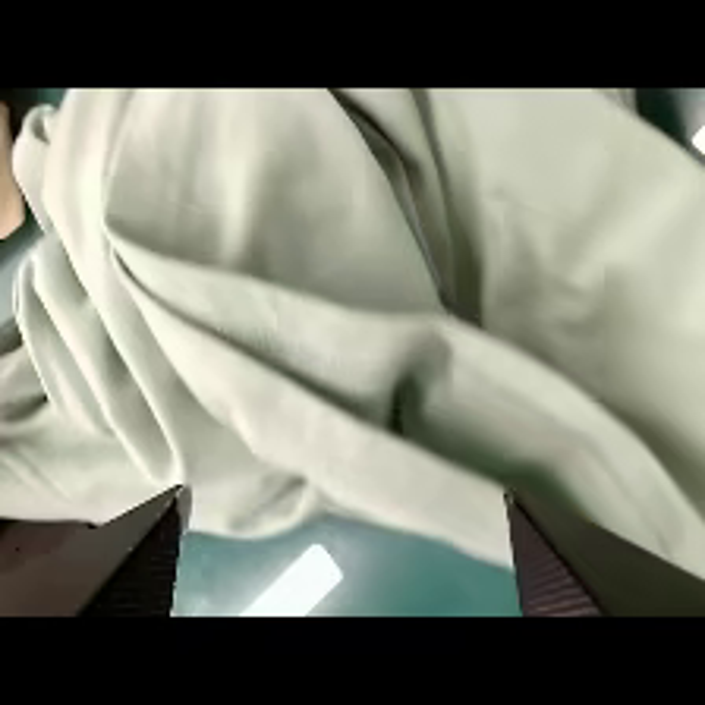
Kindly provide the distance between the surface at (382, 546) and the surface at (605, 549). Use metres.

0.186

Under 0.3m from the camera, the surface at (605, 549)? Write 1 for yes and 0 for no.

1

Depth to the surface at (640, 379), please. Use metres.

0.230

what depth is the surface at (539, 272) at
Use metres.

0.246

From the camera's point of view, is the surface at (136, 568) more than 0.26m away? Write 1 for yes and 0 for no.

0

dist the surface at (640, 379) to the surface at (136, 568) in metres?

0.172

